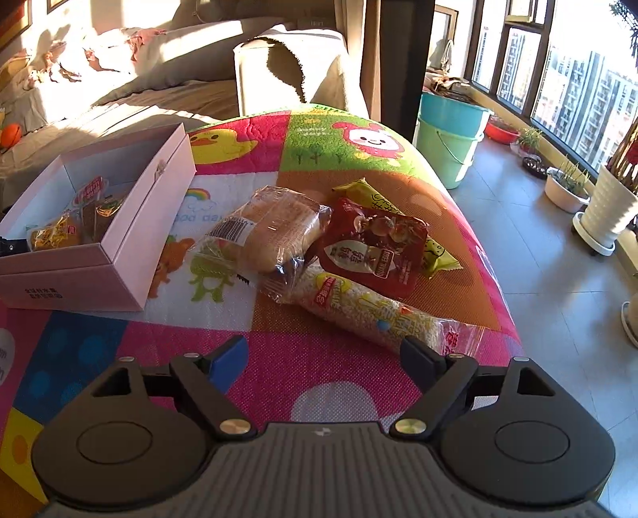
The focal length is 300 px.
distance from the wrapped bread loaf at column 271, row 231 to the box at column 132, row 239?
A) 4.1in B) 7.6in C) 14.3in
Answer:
A) 4.1in
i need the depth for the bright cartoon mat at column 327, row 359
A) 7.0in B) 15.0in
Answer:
A) 7.0in
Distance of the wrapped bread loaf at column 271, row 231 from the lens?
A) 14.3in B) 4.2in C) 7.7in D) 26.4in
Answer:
C) 7.7in
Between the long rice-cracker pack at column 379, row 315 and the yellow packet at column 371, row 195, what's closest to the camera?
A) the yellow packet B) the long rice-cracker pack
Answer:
B) the long rice-cracker pack
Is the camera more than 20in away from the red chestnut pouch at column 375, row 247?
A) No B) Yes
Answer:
A) No
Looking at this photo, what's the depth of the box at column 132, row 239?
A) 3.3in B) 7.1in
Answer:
B) 7.1in
